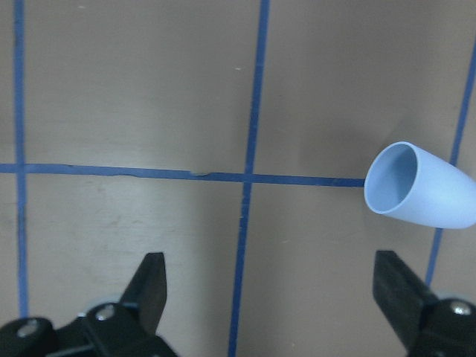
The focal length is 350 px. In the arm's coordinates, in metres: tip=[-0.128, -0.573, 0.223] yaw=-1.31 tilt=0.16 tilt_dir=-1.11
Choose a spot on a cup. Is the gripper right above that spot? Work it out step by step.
Cup: at (435, 200)
Spot straight below the gripper: (227, 176)
Gap right in the picture ~ 0.194 m
Gap up in the picture ~ -0.018 m
Picture right, in the arm's axes = (cos(yaw), sin(yaw)) = (cos(-1.31), sin(-1.31)) = (0.258, -0.966)
Picture up, in the arm's axes = (-sin(yaw), cos(yaw)) = (0.966, 0.258)
Move = gap right * picture right + gap up * picture up = 0.194 * (0.258, -0.966) + (-0.018) * (0.966, 0.258) = (0.033, -0.192) m
New position = tip + move = (-0.128, -0.573) + (0.033, -0.192) = (-0.095, -0.765) m
Length of the move = sqrt(0.033**2 + (-0.192)**2) = 0.195 m
Lined up (within 0.02 m)? 0.195 >= 0.02, so no
